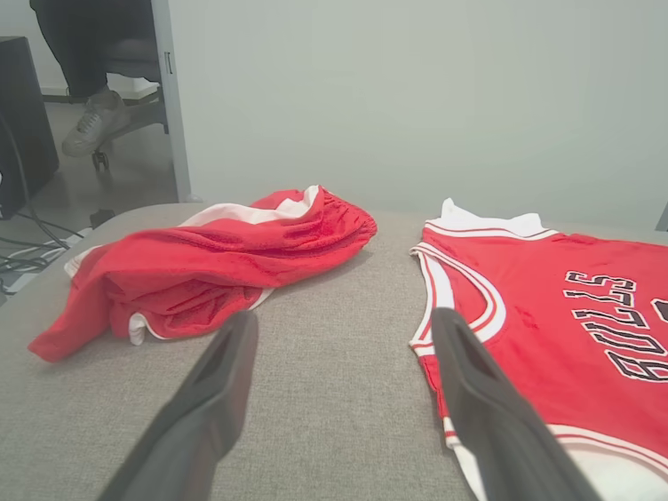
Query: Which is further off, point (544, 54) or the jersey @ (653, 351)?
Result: point (544, 54)
